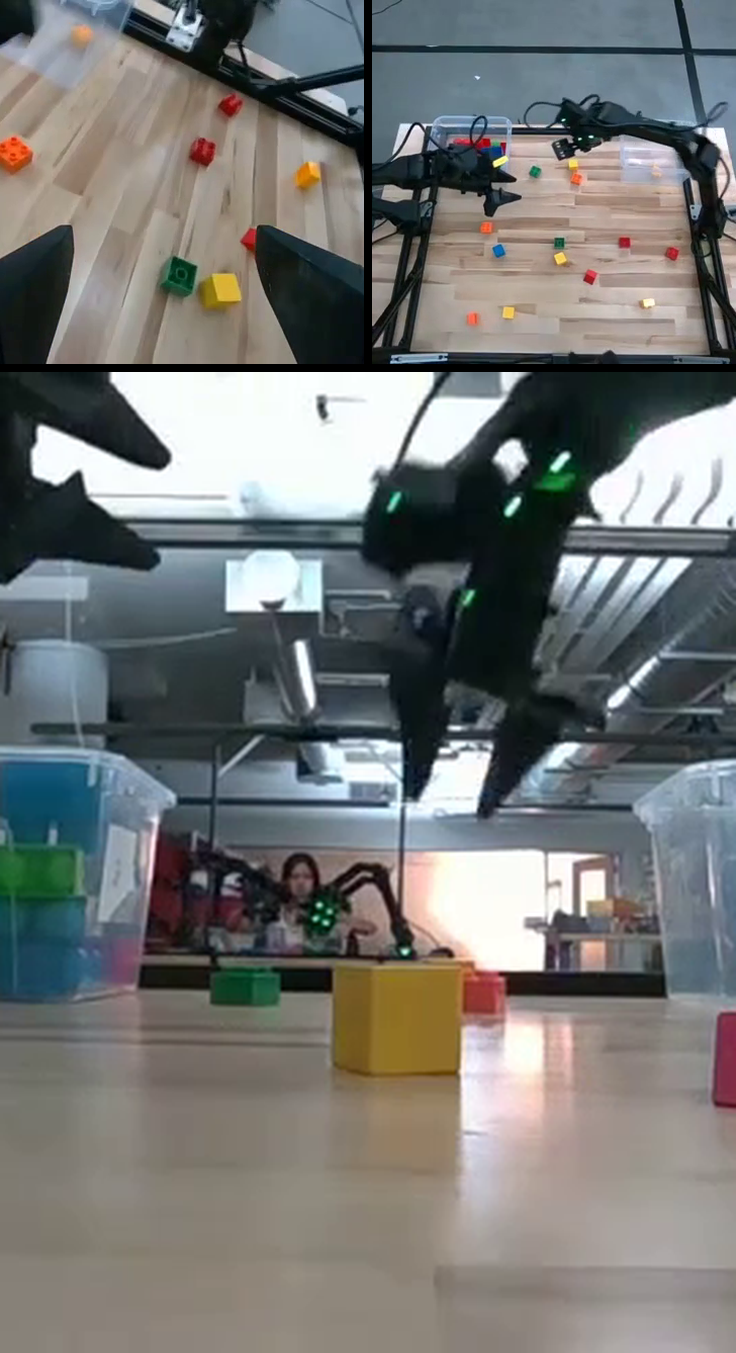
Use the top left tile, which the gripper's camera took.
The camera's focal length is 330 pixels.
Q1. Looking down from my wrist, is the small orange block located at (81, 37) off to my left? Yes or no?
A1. yes

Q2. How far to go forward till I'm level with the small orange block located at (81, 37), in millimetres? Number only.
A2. 354

